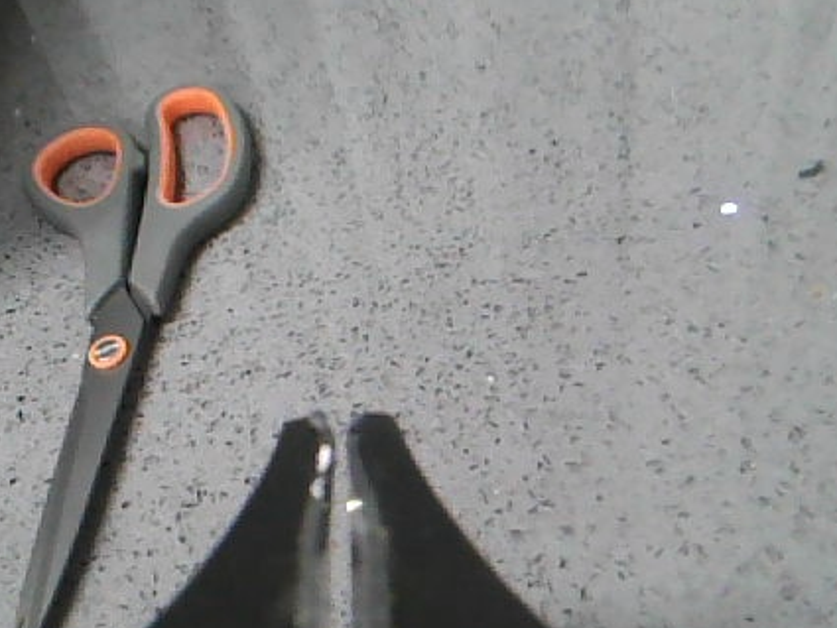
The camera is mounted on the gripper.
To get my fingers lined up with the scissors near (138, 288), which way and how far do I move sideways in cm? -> Left: 5.6 cm
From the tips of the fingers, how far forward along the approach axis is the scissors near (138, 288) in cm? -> 15.6 cm
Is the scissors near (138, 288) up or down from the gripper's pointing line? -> Down
